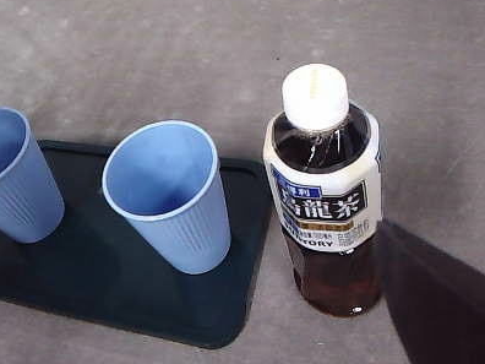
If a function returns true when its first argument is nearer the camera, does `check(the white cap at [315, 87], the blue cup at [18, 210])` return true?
yes

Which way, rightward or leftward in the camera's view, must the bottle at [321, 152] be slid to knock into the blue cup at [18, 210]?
leftward

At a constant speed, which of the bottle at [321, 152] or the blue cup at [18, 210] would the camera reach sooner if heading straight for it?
the bottle

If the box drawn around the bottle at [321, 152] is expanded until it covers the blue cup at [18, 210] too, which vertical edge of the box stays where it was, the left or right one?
right

